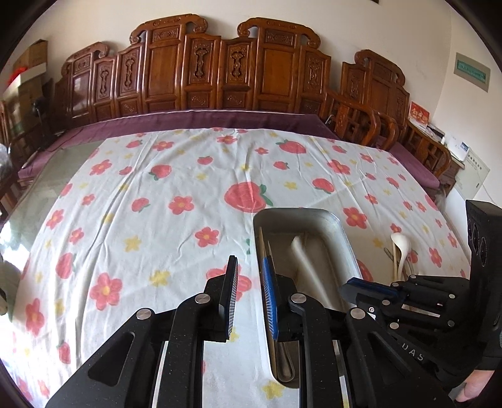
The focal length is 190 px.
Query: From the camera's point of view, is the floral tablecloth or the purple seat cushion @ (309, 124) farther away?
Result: The purple seat cushion
